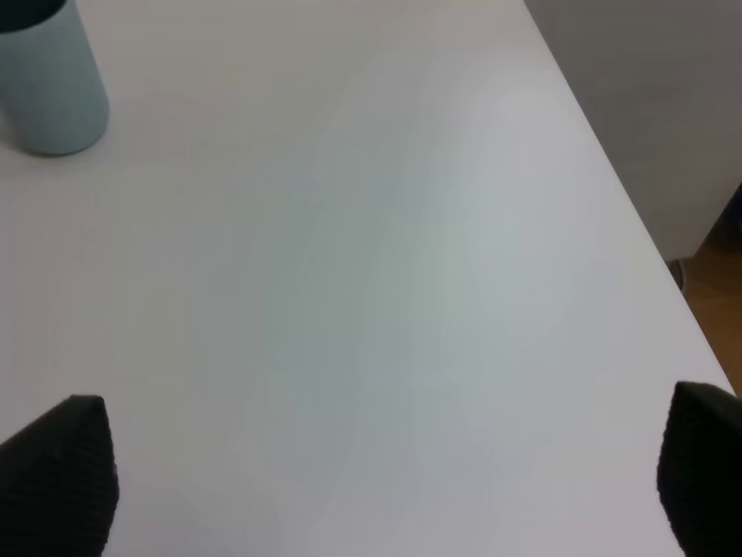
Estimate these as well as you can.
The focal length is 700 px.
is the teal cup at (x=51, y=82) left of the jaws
Yes.
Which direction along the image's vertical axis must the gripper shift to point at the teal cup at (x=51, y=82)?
To point right at the teal cup at (x=51, y=82), the image-frame shift for the gripper is up.
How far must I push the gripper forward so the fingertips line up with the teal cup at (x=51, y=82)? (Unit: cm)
The axial distance from the jaws to the teal cup at (x=51, y=82) is 33.6 centimeters.
